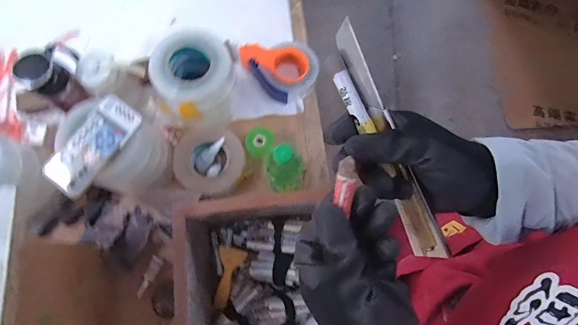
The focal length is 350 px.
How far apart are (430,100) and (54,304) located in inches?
58.44

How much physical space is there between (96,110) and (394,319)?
55.5 centimetres

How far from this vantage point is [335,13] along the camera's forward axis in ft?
4.95

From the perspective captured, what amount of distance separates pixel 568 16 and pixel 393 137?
186.3cm

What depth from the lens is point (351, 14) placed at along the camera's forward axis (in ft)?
4.97

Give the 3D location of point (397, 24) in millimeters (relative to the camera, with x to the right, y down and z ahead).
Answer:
(463, -590, 1481)

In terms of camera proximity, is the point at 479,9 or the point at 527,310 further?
the point at 479,9

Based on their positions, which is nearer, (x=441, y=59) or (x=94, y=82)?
(x=94, y=82)

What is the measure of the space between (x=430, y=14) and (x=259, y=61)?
1.24m

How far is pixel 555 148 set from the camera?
11.09 inches

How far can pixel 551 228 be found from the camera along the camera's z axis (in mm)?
282

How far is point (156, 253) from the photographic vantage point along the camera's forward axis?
2.222 ft

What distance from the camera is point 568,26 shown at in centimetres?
159.4

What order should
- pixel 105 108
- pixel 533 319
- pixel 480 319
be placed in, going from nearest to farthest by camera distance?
pixel 533 319 → pixel 480 319 → pixel 105 108

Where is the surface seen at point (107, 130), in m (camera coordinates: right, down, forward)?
(-0.303, -0.054, 0.577)

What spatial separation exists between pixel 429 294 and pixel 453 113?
4.227ft

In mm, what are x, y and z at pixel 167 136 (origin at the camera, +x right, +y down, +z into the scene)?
(-257, -54, 730)

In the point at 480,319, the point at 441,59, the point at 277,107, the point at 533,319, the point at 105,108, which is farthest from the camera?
the point at 441,59

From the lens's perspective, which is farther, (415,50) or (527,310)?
(415,50)

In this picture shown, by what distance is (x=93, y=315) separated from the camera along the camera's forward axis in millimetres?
597

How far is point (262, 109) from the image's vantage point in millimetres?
786

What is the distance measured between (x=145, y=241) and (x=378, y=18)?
1330 mm

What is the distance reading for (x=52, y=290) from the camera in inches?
19.57
